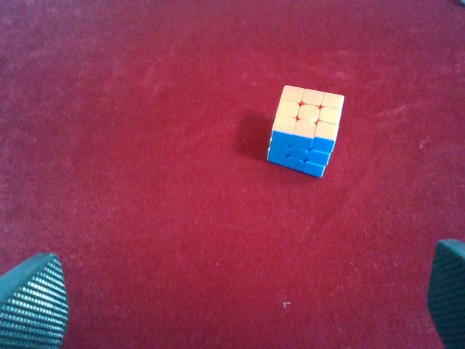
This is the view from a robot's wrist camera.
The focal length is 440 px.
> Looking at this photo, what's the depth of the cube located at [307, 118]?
About 15.7 inches
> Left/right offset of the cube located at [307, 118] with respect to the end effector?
Right 2.6 inches
